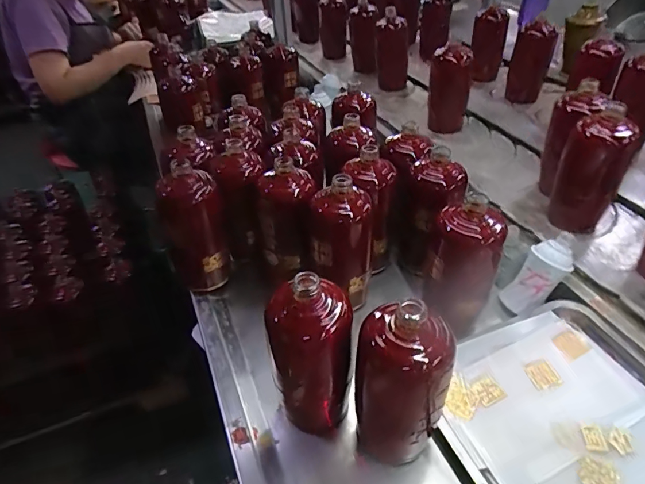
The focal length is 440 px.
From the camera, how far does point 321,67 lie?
142.5 centimetres

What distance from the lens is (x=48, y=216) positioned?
1.16 m

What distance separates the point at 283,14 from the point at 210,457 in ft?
4.14

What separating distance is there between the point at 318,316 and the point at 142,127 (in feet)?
3.38

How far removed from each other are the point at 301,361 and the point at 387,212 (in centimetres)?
28.2

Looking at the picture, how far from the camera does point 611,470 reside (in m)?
0.43

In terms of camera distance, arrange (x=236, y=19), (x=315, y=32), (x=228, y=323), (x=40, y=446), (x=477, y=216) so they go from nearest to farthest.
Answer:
(x=477, y=216)
(x=228, y=323)
(x=40, y=446)
(x=236, y=19)
(x=315, y=32)

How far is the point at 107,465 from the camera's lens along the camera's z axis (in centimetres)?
108.4

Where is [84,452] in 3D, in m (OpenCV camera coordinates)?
(-0.579, 0.512, 1.071)

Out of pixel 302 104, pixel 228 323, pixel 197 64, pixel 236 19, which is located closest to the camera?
pixel 228 323

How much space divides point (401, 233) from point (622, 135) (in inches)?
12.85

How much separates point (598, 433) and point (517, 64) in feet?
2.86

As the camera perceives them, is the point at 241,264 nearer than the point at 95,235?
Yes

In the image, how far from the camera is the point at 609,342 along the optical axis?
0.54 meters

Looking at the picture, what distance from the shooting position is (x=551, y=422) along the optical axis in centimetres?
47.1

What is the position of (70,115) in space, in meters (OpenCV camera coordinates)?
(-0.688, -0.345, 1.204)

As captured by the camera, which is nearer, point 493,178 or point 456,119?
point 493,178

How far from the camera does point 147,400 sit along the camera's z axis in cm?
119.3

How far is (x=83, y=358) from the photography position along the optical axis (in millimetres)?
1078

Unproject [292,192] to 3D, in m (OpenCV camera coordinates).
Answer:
(-0.039, -0.063, 0.564)

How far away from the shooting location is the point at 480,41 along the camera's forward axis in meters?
1.16

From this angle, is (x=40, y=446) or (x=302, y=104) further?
(x=40, y=446)

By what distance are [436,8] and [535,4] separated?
0.30 metres
